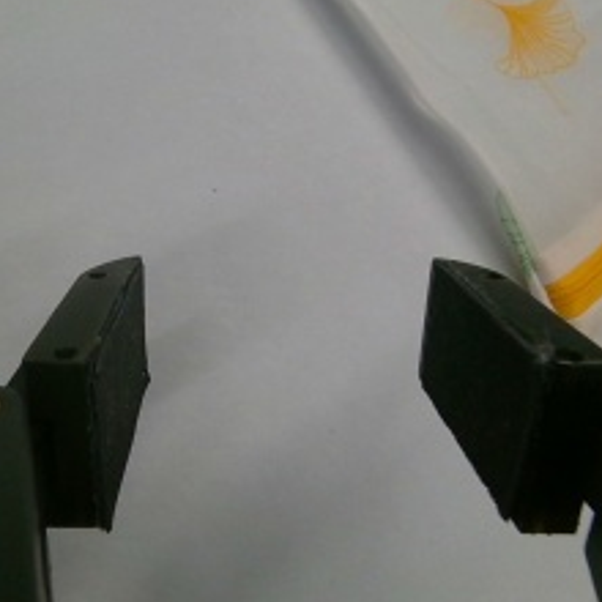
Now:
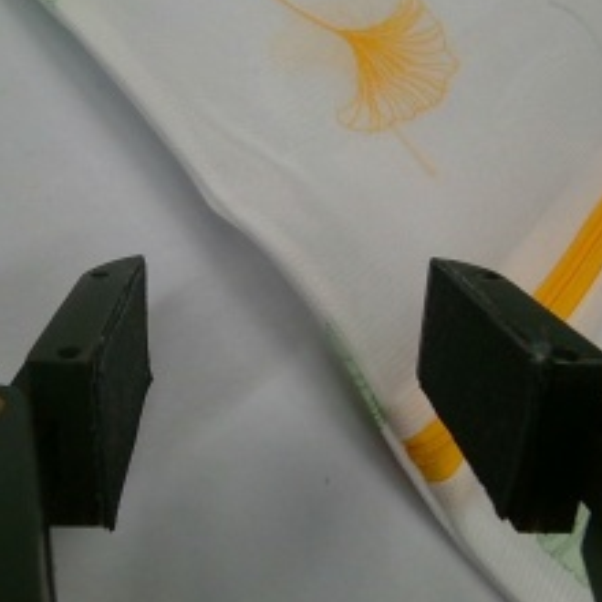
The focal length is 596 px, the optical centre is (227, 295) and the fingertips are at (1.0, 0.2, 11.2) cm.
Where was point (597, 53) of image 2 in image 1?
out of view
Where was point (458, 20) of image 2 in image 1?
[584, 9]
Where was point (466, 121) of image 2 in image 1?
[590, 82]
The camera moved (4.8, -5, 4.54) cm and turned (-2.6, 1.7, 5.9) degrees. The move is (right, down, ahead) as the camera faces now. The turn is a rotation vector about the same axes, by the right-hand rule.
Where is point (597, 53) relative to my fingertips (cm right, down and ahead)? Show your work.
Same point in image 1: out of view, so can't triangulate
Estimated depth ≈ 19.1 cm
Right of the camera ≈ 12.0 cm
Down from the camera ≈ -7.9 cm
From the fingertips = (right, down, depth) − fingertips = (12.0, -7.9, 19.1) − (1.0, 0.2, 11.2) = (11.0, -8.1, 7.9) cm
If I closed now, would that point be between the fingertips? no
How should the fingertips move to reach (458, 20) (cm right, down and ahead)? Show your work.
Same point in image 1: (584, 9)
Lens distortion: small
Without the rotation = (584, 9) rotated by (2.6, -1.7, -5.9) degrees = (536, -55)
Shift in x = 536 − 458 = 78 px
Pixels from centre = 536 − 227 = 309 px
Depth = (focal length × move right − pixels from centre × move ahead) ÷ shift = (596 × 4.8 − 309 × 4.54) ÷ 78 = (2860.8 − 1402.86) ÷ 78 = 1457.94 ÷ 78 = 18.7 cm
Right of the camera = (x − centre x) × depth ÷ focal length = (458 − 227) × 18.7 ÷ 596 = 7.2 cm
Down from the camera = (y − centre y) × depth ÷ focal length = (20 − 295) × 18.7 ÷ 596 = -8.6 cm
From the fingertips = (right, down, depth) − fingertips = (7.2, -8.6, 18.7) − (1.0, 0.2, 11.2) = (6.2, -8.8, 7.5) cm
If I closed now, would that point be between the fingertips? no
